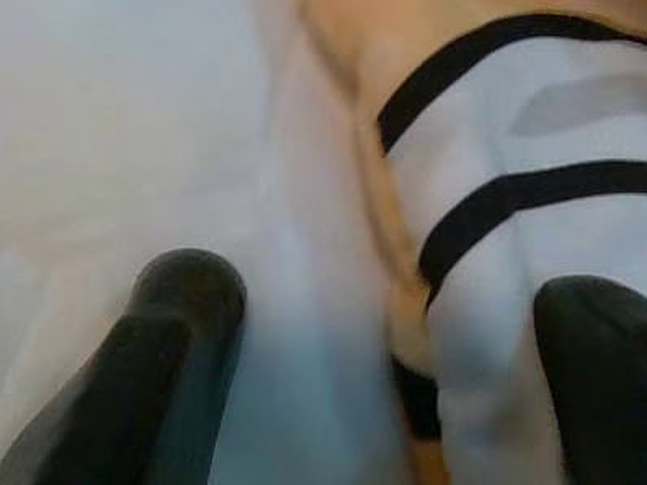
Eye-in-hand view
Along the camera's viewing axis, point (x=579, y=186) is 11 centimeters out.
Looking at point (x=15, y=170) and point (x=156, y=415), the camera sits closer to point (x=156, y=415).
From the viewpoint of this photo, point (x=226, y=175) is 11 centimeters away.
